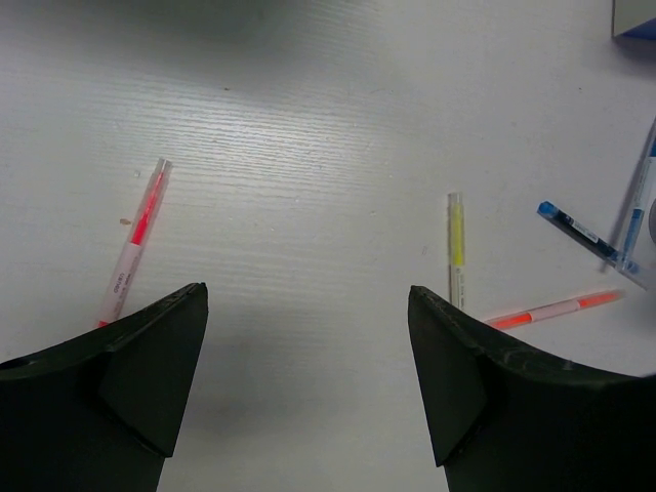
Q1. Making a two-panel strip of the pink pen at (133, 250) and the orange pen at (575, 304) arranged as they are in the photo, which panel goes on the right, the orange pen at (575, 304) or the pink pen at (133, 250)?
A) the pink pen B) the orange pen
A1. B

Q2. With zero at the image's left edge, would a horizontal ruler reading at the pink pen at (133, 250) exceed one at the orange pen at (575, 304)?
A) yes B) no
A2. B

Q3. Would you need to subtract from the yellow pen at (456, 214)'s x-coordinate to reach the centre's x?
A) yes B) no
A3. A

